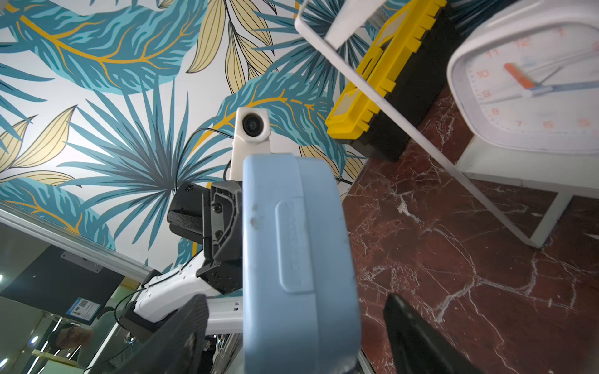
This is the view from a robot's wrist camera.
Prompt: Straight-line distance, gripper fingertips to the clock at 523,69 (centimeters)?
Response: around 19.2 centimeters

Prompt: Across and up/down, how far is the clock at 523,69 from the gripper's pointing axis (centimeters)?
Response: right by 14.5 centimeters; up by 8.9 centimeters

